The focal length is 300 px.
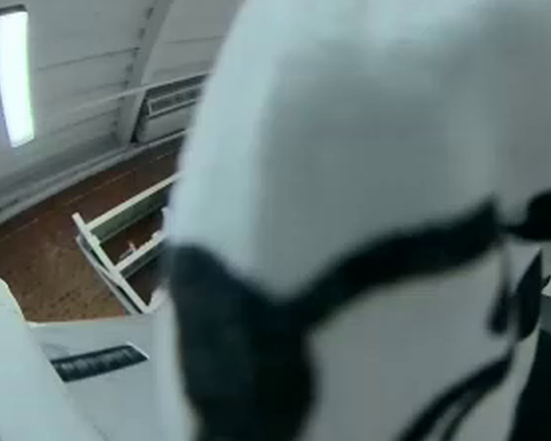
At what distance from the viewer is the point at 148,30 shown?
7.957ft

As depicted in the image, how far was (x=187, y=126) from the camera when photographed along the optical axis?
4.198 m

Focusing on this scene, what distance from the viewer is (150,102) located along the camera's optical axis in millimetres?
3211

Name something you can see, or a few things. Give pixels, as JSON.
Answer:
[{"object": "cushion", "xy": [432, 136]}]

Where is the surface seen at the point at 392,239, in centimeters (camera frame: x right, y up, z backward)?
(2.3, -0.5, -6.1)

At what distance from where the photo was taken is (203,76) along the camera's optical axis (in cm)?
361.7

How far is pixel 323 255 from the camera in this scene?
0.065 m

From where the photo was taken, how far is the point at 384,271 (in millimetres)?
64

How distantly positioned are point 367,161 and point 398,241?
0.060 feet

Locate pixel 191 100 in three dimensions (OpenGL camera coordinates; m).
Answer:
(-1.090, 1.374, -3.725)

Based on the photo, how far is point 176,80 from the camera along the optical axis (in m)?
3.356

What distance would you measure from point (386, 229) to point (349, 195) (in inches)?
0.42

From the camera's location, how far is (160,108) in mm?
3418
